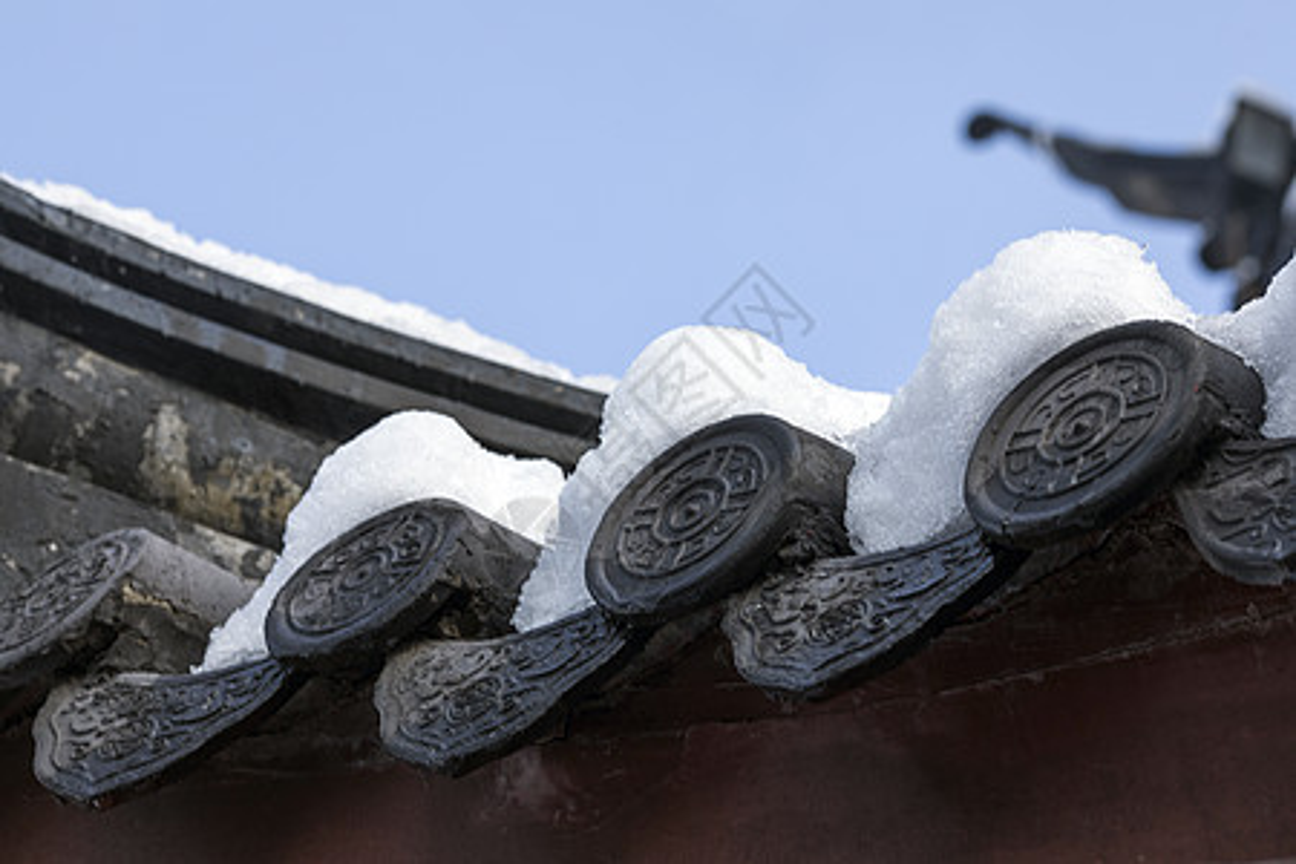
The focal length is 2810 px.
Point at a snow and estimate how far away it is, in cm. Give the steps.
Position in the image: (669, 416)
Edge pixels: (514, 617), (784, 355)
Apparent size = √((784 - 514)² + (617 - 355)²) = 376 px
Actual size ≈ 21.0 cm
Depth = focal length × actual size / apparent size = 2810 × 21.0 / 376 = 156.9 cm
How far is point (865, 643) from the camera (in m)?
1.365
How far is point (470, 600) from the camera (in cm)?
155.6
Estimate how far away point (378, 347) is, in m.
2.277
